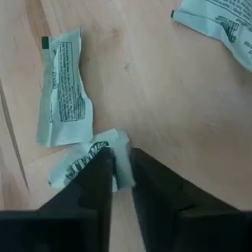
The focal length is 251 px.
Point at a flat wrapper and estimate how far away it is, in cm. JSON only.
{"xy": [62, 97], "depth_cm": 13.0}
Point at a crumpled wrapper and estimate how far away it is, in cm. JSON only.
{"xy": [119, 141], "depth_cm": 11.7}
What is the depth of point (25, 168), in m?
0.144
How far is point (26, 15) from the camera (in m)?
0.153
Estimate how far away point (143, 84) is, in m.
0.121
